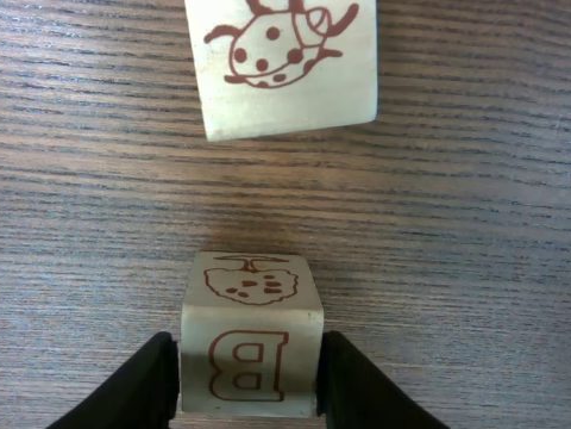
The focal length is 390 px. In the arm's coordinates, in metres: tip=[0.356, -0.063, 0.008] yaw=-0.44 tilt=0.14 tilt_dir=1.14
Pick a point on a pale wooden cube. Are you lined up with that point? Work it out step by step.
Pale wooden cube: at (251, 296)
Where the gripper would land: (248, 352)
Gap right in the image: about 0.001 m
Gap up in the image: about 0.018 m
Image right, in the arm's axes = (cos(yaw), sin(yaw)) = (cos(-0.44), sin(-0.44)) = (0.905, -0.426)
Image up, in the arm's axes = (-sin(yaw), cos(yaw)) = (0.426, 0.905)
Move = gap right * image right + gap up * image up = 0.001 * (0.905, -0.426) + 0.018 * (0.426, 0.905) = (0.009, 0.016) m
New position = tip + move = (0.356, -0.063) + (0.009, 0.016) = (0.365, -0.047) m
Length of the move = sqrt(0.009^2 + 0.016^2) = 0.018 m
Lined up (within 0.02 m)? 0.018 < 0.02, so yes
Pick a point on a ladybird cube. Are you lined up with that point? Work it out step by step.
Ladybird cube: at (281, 66)
Where the gripper would land: (248, 352)
Gap right in the image: about 0.006 m
Gap up in the image: about 0.066 m
Image right, in the arm's axes = (cos(yaw), sin(yaw)) = (cos(-0.44), sin(-0.44)) = (0.905, -0.426)
Image up, in the arm's axes = (-sin(yaw), cos(yaw)) = (0.426, 0.905)
Move = gap right * image right + gap up * image up = 0.006 * (0.905, -0.426) + 0.066 * (0.426, 0.905) = (0.034, 0.057) m
New position = tip + move = (0.356, -0.063) + (0.034, 0.057) = (0.390, -0.006) m
Length of the move = sqrt(0.034^2 + 0.057^2) = 0.066 m
Lined up (within 0.02 m)? 0.066 >= 0.02, so no
